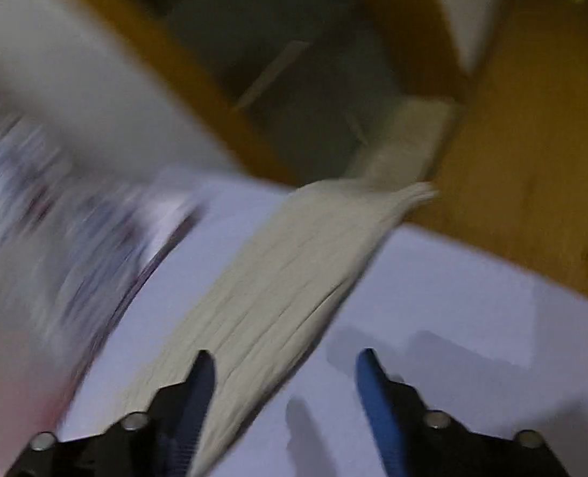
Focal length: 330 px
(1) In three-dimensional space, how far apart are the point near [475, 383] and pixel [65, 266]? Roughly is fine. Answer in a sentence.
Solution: The Euclidean distance from the point near [475, 383] to pixel [65, 266] measures 0.34 metres.
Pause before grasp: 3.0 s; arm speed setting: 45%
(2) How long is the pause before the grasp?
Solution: 3.0 s
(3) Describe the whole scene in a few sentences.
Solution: A dark two-fingered gripper reaches in from the bottom of the view over a pale, bluish-white surface. A long piece of beige cloth lies on that surface, with a crinkly, shiny plastic-looking item to the left. Brown wood-coloured areas and a darker panel are blurred in the background.
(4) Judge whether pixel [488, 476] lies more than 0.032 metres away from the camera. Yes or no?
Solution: yes
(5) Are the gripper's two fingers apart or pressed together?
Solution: Apart
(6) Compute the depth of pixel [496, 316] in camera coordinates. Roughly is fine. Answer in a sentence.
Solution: The camera sees pixel [496, 316] at a depth of 0.14 metres.
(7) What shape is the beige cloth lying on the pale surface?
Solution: It is a long, narrow strip.
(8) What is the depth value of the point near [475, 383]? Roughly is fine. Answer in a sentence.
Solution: The point near [475, 383] is at a depth of 0.13 metres.
